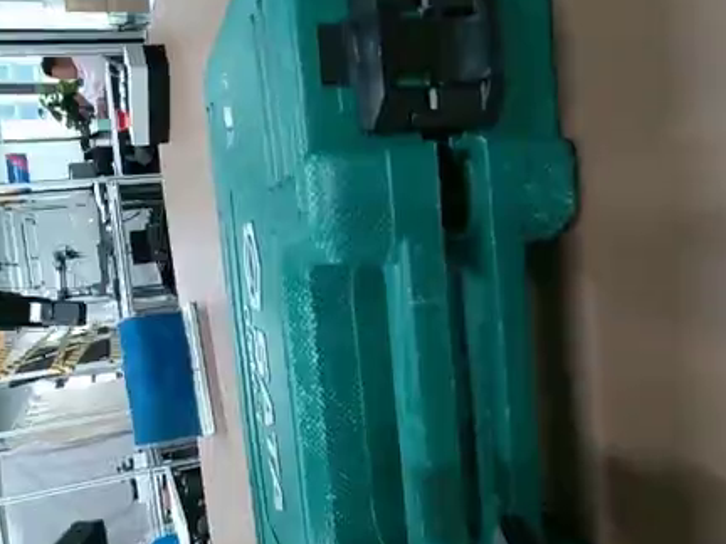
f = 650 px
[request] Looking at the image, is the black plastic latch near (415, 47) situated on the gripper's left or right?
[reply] Right, no doubt.
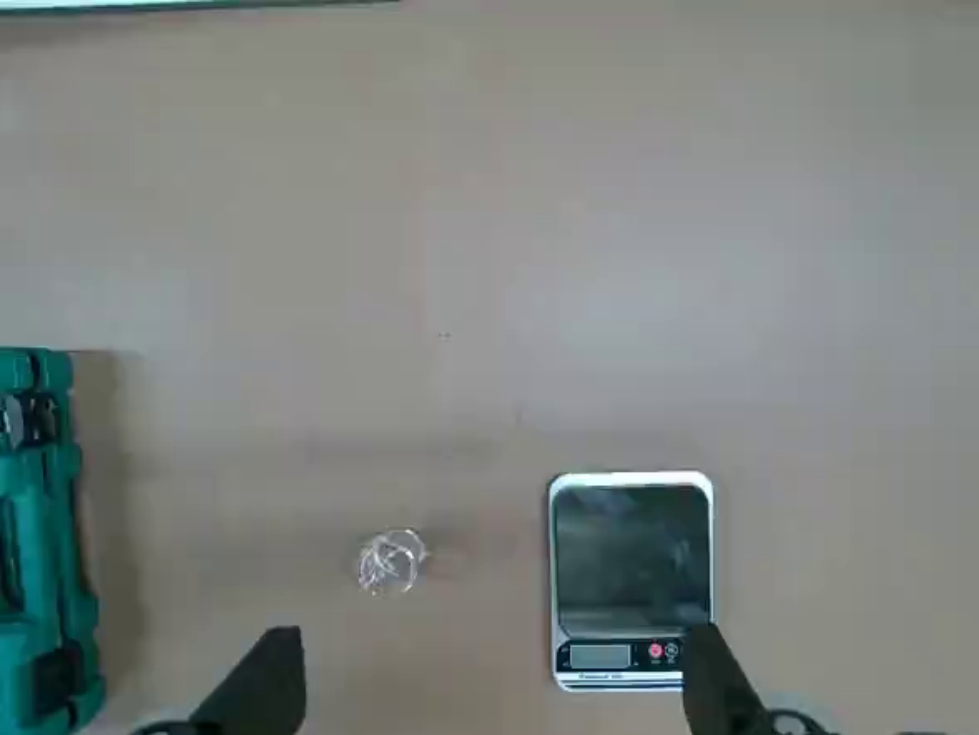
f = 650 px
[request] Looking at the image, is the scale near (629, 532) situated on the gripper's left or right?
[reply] Right, no doubt.
